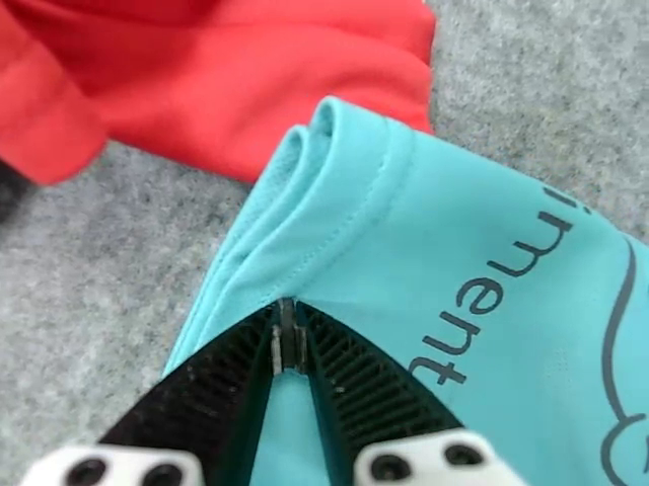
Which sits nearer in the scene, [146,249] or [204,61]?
[204,61]

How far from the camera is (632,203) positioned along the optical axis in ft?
0.46

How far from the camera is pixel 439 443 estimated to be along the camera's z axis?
7.7 centimetres

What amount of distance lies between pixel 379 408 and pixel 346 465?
0.01 m

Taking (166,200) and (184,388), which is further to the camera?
(166,200)

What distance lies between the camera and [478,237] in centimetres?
12.3

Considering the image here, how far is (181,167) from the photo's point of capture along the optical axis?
0.13m

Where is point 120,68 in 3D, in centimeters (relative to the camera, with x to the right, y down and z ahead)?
(-4.2, -3.7, 10.0)

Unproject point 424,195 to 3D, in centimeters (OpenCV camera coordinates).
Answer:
(2.8, -1.1, 11.8)

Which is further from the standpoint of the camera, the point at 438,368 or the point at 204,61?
the point at 438,368

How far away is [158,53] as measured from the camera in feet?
0.34

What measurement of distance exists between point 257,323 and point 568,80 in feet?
0.38

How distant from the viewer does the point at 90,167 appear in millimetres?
129

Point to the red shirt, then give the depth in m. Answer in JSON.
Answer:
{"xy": [232, 72], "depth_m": 0.104}

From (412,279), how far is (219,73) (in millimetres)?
72

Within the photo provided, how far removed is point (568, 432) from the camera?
131mm

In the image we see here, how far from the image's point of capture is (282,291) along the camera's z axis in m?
0.13

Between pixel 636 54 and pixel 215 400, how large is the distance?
153 millimetres
